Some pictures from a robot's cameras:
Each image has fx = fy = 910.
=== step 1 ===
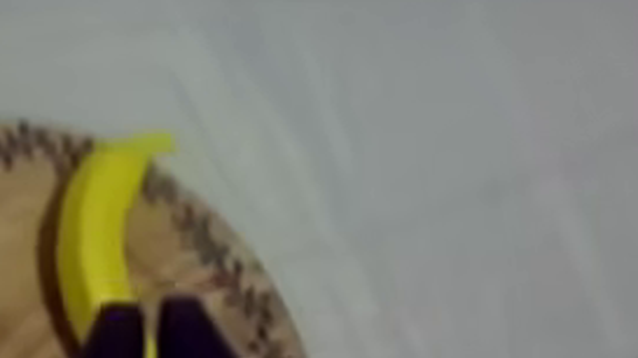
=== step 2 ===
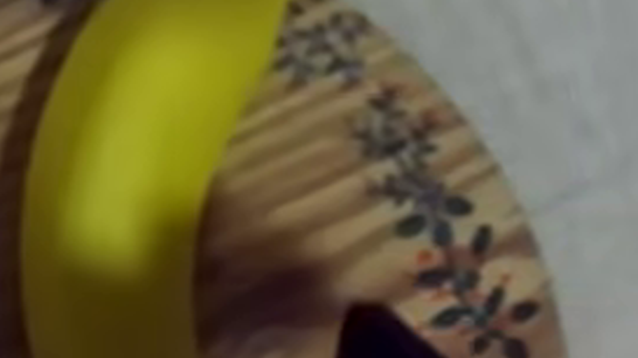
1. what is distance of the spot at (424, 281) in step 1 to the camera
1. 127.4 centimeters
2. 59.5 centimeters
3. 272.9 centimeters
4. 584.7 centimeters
2
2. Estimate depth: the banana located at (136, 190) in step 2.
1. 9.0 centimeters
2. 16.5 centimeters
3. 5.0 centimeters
2
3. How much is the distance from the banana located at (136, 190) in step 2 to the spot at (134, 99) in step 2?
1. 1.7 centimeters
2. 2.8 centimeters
1
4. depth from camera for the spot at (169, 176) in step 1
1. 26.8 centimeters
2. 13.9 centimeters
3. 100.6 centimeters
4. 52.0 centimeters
4
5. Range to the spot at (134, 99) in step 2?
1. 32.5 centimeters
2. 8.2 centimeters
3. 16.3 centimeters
3
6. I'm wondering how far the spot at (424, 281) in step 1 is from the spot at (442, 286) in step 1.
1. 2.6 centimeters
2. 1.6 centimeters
2
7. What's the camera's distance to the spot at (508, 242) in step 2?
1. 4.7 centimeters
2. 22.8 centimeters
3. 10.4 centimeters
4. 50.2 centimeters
2
